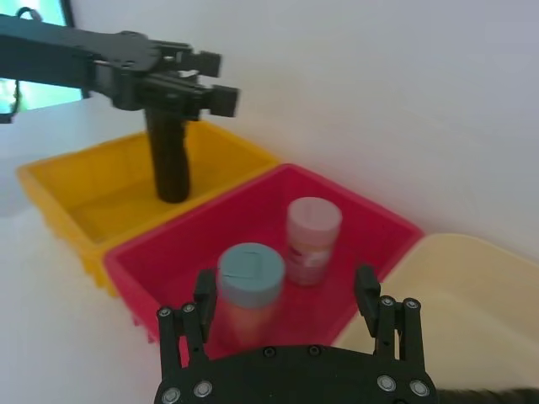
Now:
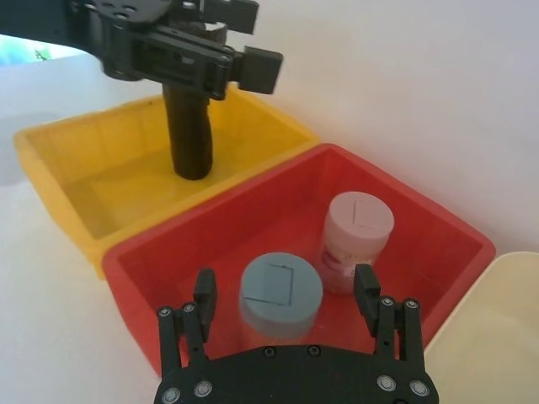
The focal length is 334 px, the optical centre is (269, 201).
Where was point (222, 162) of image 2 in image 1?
[199, 187]
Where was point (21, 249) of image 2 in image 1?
[22, 268]
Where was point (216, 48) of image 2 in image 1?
[191, 86]
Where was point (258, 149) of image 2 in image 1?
[230, 174]
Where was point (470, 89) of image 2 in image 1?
[392, 112]
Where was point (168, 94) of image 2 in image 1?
[152, 128]
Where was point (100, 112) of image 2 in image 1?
[91, 147]
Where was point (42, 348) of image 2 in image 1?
[47, 346]
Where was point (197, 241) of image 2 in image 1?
[181, 246]
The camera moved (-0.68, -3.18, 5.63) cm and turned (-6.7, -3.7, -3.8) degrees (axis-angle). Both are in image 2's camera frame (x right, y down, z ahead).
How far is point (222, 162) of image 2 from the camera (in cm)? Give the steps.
In image 1: (199, 187)
Lens distortion: small
Corrected for the turn = (199, 187) rotated by (6.7, 3.7, 3.8) degrees = (223, 144)
Parallax in y = 144 - 162 = -18 px
Pixels from centre = 144 - 201 = -57 px
Depth = (focal length * move down - pixels from centre * move ahead) / parallax = (334 * (-3.18) - (-57) * 5.63) / (-18) = (-1062.12 - (-320.91)) / (-18) = -741.21 / (-18) = 41.2 cm
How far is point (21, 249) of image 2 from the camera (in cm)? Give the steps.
In image 1: (22, 268)
Lens distortion: small
Corrected for the turn = (22, 268) rotated by (6.7, 3.7, 3.8) degrees = (54, 211)
Parallax in y = 211 - 249 = -38 px
Pixels from centre = 211 - 201 = 10 px
Depth = (focal length * move down - pixels from centre * move ahead) / parallax = (334 * (-3.18) - 10 * 5.63) / (-38) = (-1062.12 - 56.3) / (-38) = -1118.42 / (-38) = 29.4 cm
